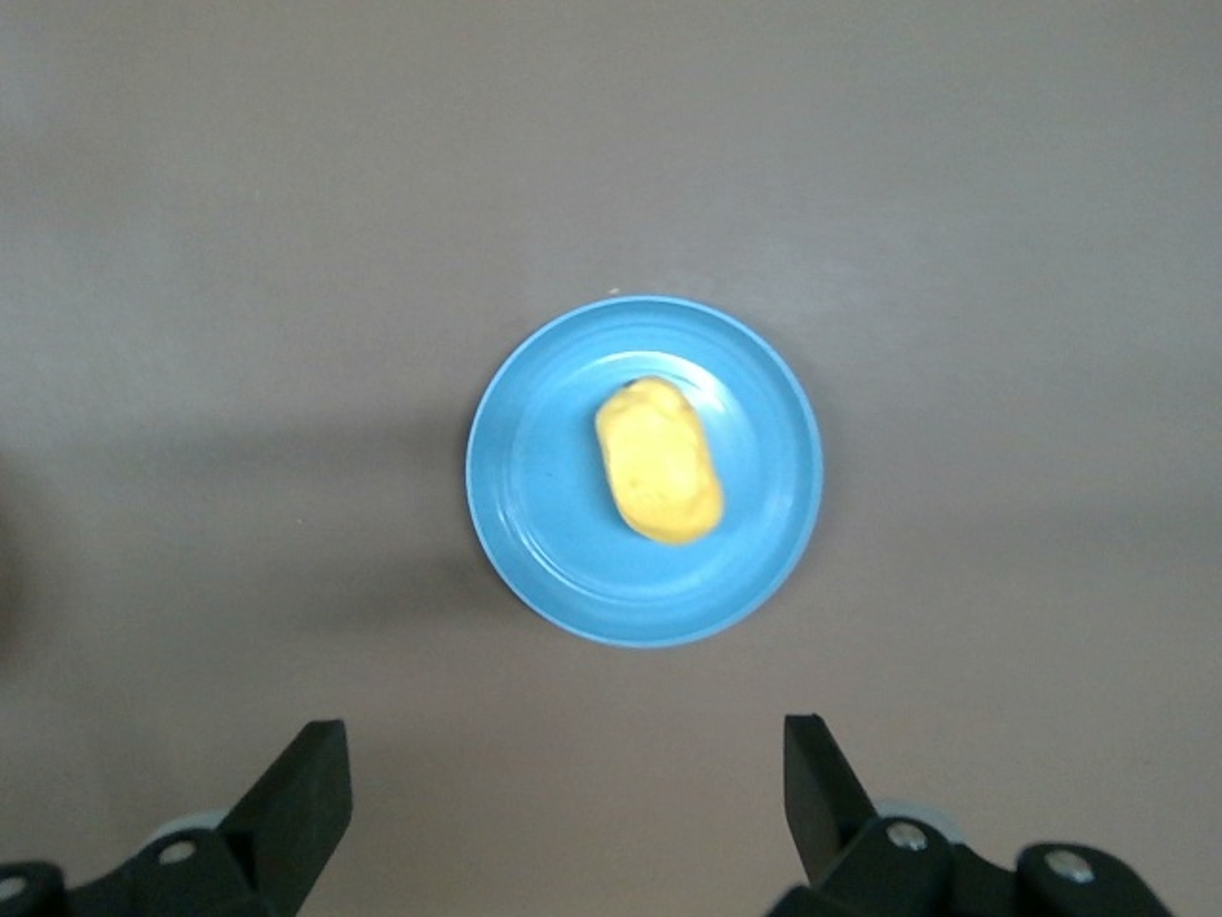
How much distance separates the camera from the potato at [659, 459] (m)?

0.380

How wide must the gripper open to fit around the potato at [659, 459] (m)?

0.056

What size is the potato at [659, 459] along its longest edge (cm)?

8.9

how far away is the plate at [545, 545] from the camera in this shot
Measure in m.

0.428

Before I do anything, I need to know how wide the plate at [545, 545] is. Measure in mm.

198

